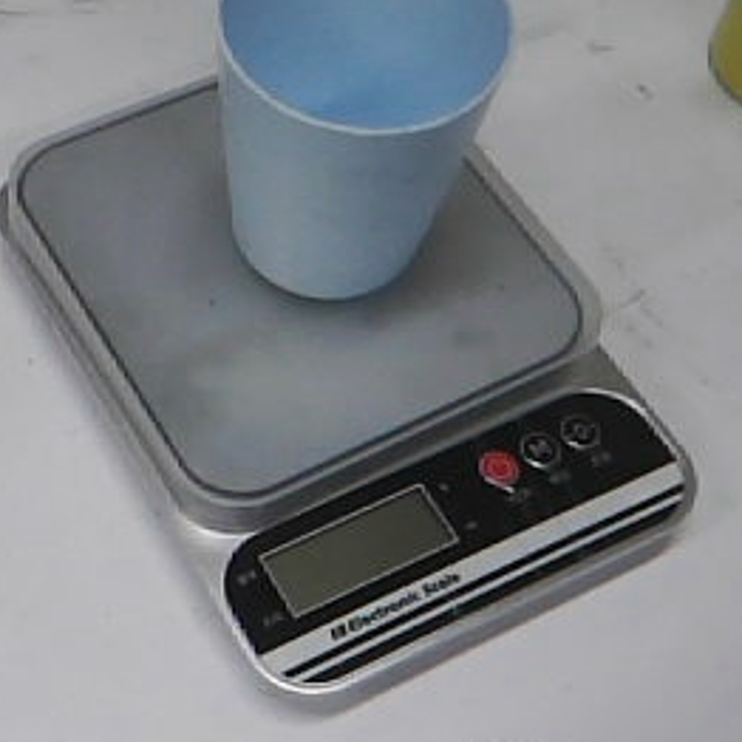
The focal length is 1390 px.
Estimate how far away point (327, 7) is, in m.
0.380
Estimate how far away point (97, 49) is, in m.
0.510
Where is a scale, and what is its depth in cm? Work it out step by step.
Pixel: (392, 468)
Opposite edges: (143, 461), (545, 235)
Size in pixels = √((545 − 143)² + (461 − 235)²) = 461 px
Real size ≈ 14.5 cm
Distance = focal length × real size ÷ size in pixels = 1390 × 14.5 ÷ 461 = 43.7 cm
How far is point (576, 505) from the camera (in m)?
0.402
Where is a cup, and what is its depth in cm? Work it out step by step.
Pixel: (366, 29)
Opposite edges: (222, 107), (485, 107)
Size in pixels = 485 − 222 = 263 px
Real size ≈ 6.6 cm
Distance = focal length × real size ÷ size in pixels = 1390 × 6.6 ÷ 263 = 34.9 cm
